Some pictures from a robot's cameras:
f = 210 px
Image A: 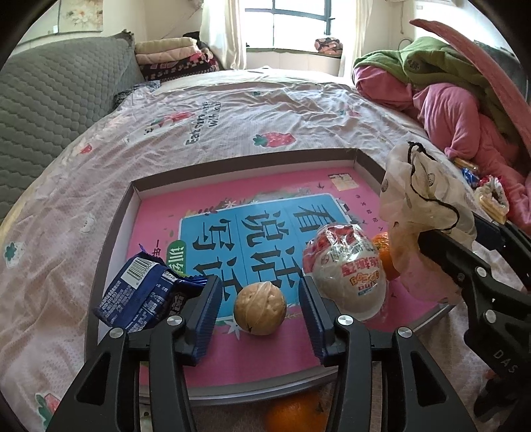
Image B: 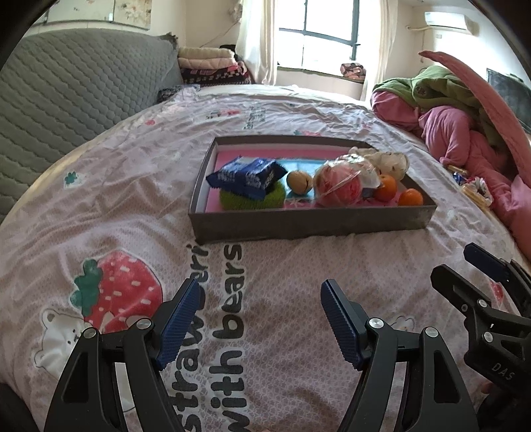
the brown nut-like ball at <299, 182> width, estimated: 3.3 centimetres
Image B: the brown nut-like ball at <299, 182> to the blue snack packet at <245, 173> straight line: 7.2 centimetres
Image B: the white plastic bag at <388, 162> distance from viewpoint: 24.2 centimetres
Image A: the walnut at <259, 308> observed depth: 11.2 centimetres
